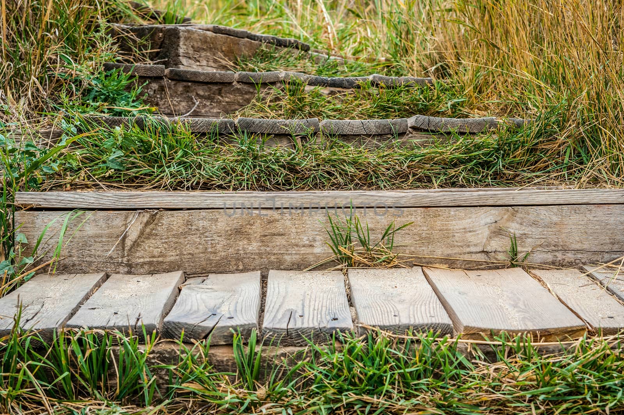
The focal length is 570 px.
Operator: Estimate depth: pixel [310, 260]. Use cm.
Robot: 106.8 cm
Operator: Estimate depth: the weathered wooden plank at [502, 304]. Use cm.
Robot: 90.0 cm
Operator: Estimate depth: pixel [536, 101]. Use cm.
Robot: 129.2 cm
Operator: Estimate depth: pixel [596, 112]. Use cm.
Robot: 118.2 cm
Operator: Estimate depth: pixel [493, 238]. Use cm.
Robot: 107.1 cm
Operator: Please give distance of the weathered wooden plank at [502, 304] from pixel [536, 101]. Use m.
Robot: 0.590 m
